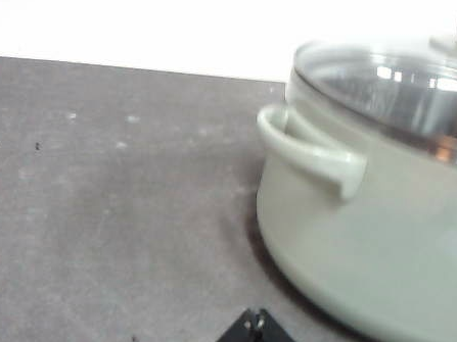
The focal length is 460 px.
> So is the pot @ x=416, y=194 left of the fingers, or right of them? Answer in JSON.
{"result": "right"}
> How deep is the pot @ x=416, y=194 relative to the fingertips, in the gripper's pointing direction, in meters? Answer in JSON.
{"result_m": 0.106}
